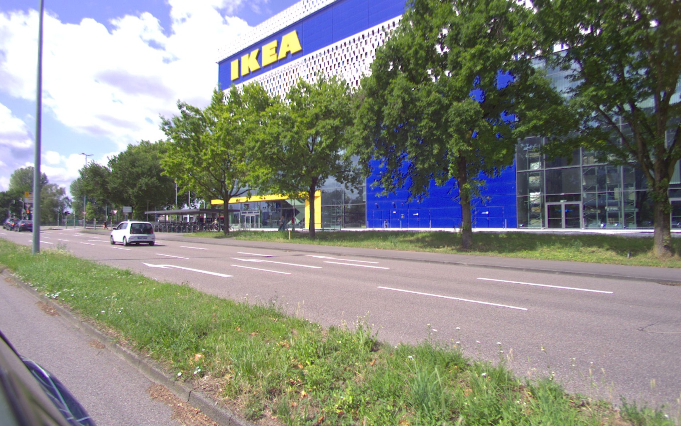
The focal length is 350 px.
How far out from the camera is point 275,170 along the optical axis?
26.1 metres

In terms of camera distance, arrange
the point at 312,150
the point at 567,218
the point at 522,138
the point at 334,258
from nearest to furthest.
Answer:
the point at 334,258, the point at 522,138, the point at 312,150, the point at 567,218

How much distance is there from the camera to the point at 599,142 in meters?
17.9

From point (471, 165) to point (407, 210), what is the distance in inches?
694

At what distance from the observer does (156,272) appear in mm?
9776

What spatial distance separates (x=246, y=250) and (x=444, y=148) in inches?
488

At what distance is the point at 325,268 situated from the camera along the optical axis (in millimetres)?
11864

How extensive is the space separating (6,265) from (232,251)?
1116 centimetres

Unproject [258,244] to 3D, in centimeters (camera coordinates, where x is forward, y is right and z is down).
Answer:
(2585, -559, 230)

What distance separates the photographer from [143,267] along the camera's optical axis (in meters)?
10.8

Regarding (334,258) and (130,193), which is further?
(130,193)

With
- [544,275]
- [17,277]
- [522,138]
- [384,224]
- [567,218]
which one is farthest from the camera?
[384,224]

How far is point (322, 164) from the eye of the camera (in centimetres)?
2374

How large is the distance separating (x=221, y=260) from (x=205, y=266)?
2.10 m

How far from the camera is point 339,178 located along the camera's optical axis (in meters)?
27.4

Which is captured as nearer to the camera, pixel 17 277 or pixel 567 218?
pixel 17 277

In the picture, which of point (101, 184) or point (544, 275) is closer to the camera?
point (544, 275)

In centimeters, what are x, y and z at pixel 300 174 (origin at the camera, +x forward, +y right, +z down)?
(2507, -245, -254)

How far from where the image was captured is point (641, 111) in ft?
45.3

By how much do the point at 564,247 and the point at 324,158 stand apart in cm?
1492

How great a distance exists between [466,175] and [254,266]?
43.1 feet

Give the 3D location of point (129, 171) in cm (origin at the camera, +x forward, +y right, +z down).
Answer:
(4622, -2691, -513)

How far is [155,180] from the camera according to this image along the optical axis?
47.1 meters
